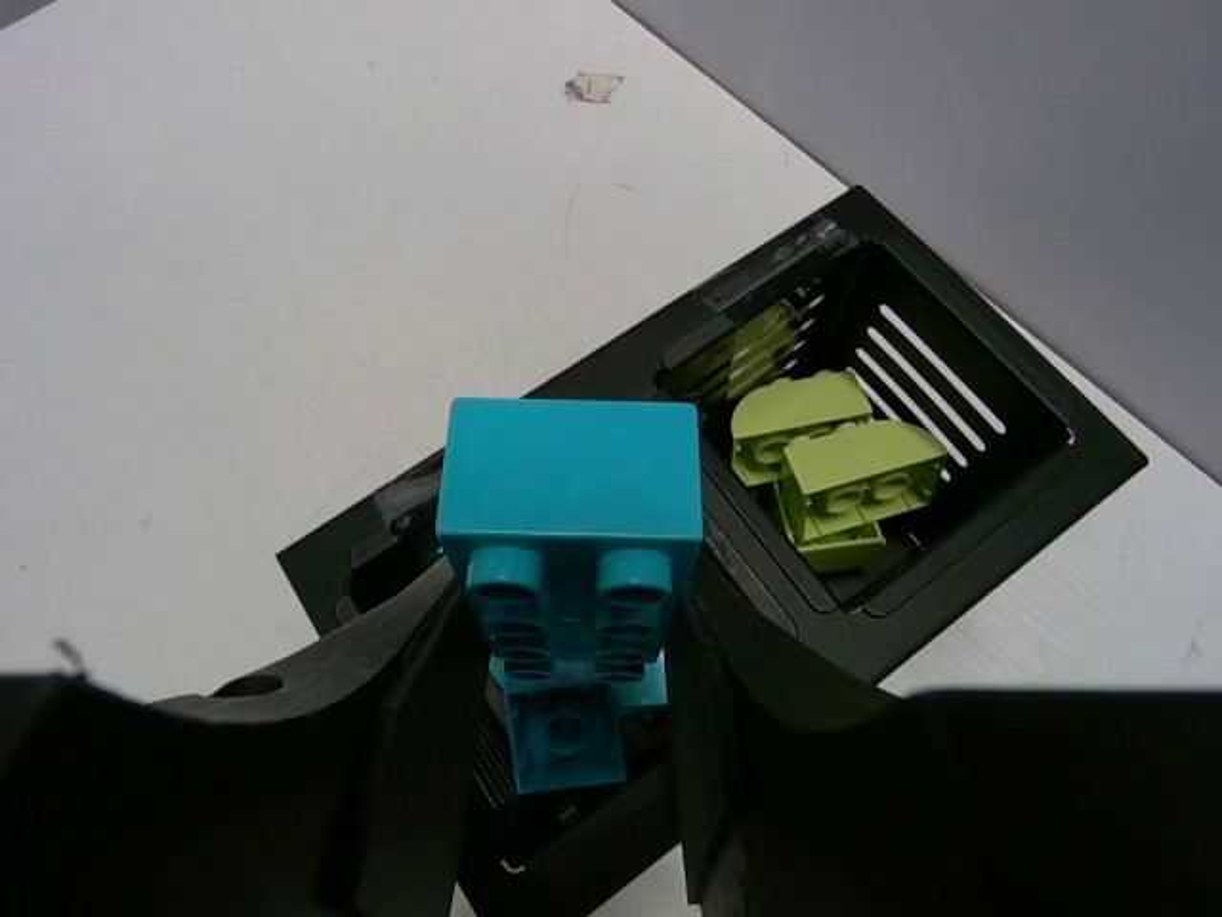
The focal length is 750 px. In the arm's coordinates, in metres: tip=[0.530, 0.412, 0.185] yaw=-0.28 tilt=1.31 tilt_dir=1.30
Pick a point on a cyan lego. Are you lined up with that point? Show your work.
Cyan lego: pixel (569, 499)
Going straight down, the gripper lands at: (580, 552)
Offset right in the picture ~ 0.002 m
Offset up in the picture ~ -0.011 m (measured in the arm's xy plane; from this camera angle, the point appears above the landing spot)
Picture right, in the arm's axes = (cos(yaw), sin(yaw)) = (cos(-0.28), sin(-0.28)) = (0.961, -0.276)
Picture up, in the arm's axes = (-sin(yaw), cos(yaw)) = (0.276, 0.961)
Move = offset right * picture right + offset up * picture up = 0.002 * (0.961, -0.276) + (-0.011) * (0.276, 0.961) = (-0.001, -0.011) m
Target = tip + move = (0.530, 0.412) + (-0.001, -0.011) = (0.529, 0.401) m
Distance to move = sqrt((-0.001)**2 + (-0.011)**2) = 0.011 m
Lined up (within 0.02 m)? 0.011 < 0.02, so yes
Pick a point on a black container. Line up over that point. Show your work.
Black container: pixel (974, 564)
Going straight down, the gripper lands at: (580, 552)
Offset right in the picture ~ 0.090 m
Offset up in the picture ~ 0.005 m
Picture right, in the arm's axes = (cos(yaw), sin(yaw)) = (cos(-0.28), sin(-0.28)) = (0.961, -0.276)
Picture up, in the arm's axes = (-sin(yaw), cos(yaw)) = (0.276, 0.961)
Move = offset right * picture right + offset up * picture up = 0.090 * (0.961, -0.276) + 0.005 * (0.276, 0.961) = (0.088, -0.020) m
Target = tip + move = (0.530, 0.412) + (0.088, -0.020) = (0.618, 0.392) m
Distance to move = sqrt(0.088**2 + (-0.020)**2) = 0.090 m
Lined up to begin with (within 0.02 m)? 0.090 >= 0.02, so no
